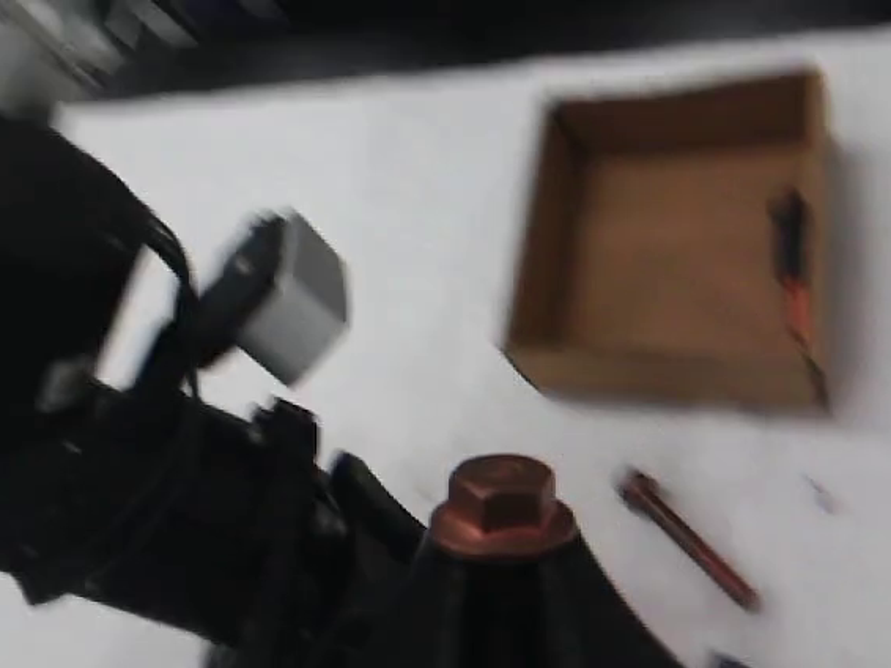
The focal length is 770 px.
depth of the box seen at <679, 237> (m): 0.444
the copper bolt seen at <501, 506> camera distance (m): 0.100
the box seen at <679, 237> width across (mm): 155
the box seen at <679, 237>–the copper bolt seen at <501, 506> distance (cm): 36.9
